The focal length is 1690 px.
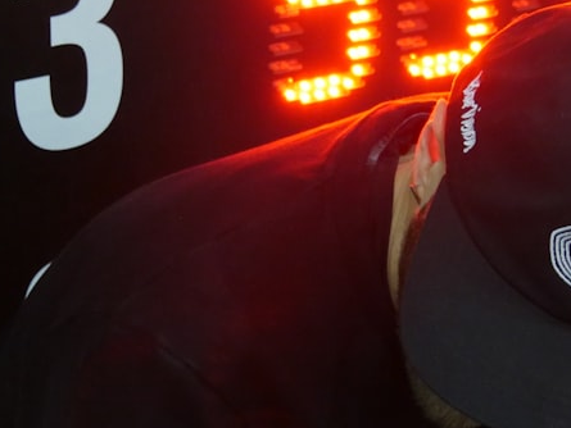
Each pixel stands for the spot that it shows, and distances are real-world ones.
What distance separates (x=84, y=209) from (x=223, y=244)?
1.40ft

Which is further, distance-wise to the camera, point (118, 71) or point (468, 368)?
point (118, 71)

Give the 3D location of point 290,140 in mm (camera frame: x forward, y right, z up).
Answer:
(1855, 6, 81)

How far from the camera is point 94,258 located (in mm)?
1730

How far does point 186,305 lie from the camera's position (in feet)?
5.32

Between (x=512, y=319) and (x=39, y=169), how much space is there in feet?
2.21

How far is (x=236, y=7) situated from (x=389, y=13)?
241 mm

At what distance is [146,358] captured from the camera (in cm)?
158

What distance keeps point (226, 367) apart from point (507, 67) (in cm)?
39

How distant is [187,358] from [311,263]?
0.56ft

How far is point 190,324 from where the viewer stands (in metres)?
1.62

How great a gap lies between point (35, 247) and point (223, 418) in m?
0.50

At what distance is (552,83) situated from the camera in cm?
156

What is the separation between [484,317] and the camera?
159cm

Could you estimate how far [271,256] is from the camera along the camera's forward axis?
168 cm

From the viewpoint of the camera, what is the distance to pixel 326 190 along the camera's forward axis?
1.71 m

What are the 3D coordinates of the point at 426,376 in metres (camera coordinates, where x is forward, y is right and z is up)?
(1.59, 0.13, -0.15)

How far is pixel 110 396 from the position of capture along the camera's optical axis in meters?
1.58

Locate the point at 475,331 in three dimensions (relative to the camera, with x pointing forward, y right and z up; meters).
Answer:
(1.59, 0.18, -0.11)

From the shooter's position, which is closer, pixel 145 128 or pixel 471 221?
pixel 471 221

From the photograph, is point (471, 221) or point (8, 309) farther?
point (8, 309)
